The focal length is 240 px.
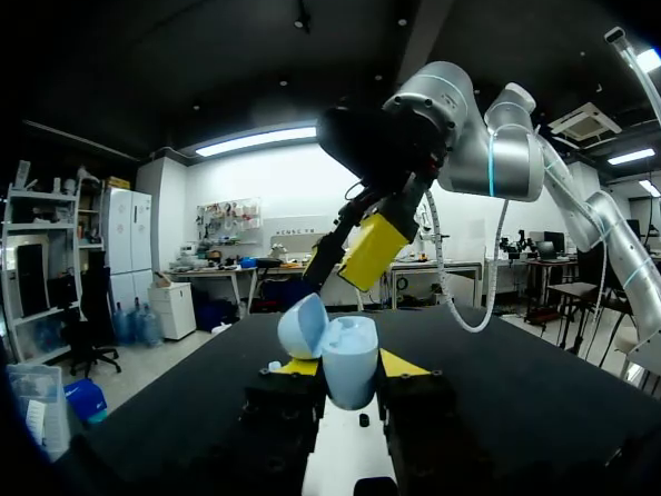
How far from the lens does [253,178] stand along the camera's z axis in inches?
128.18

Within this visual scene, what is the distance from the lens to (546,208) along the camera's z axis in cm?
273.1

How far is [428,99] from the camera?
0.196 meters

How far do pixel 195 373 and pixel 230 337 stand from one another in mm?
177

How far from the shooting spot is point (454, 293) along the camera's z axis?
9.798 ft

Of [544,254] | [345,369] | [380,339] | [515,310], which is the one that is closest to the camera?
[345,369]

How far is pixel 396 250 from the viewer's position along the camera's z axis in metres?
0.130

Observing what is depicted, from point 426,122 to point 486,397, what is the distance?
32.7 cm

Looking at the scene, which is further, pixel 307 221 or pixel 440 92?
pixel 307 221

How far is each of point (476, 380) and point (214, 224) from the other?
3651 millimetres

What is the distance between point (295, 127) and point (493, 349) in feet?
9.927

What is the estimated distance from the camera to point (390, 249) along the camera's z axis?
12.9 cm

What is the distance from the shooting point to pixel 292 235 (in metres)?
3.098

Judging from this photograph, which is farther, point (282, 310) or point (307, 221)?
point (307, 221)

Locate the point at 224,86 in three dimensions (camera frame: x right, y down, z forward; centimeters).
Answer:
(-153.3, -225.5, 244.2)

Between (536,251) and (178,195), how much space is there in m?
5.391

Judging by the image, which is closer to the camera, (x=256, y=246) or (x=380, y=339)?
(x=380, y=339)

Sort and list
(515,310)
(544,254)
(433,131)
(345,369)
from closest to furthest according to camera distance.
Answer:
(345,369), (433,131), (544,254), (515,310)

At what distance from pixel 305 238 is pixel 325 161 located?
1.128 m

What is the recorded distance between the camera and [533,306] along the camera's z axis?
80.91 inches

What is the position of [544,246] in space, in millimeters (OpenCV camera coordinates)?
(2452, -72, 1869)

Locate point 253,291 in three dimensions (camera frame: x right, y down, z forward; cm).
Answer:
(-91.6, 50.2, 262.3)

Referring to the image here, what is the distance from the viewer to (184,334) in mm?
2199
